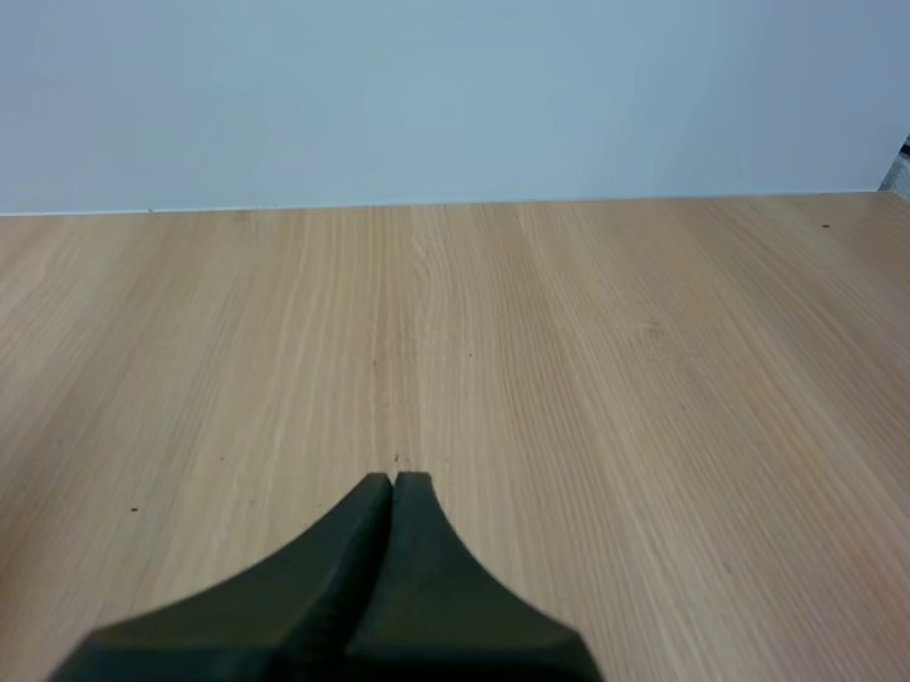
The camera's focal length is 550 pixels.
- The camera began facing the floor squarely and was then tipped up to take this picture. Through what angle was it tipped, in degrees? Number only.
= 48
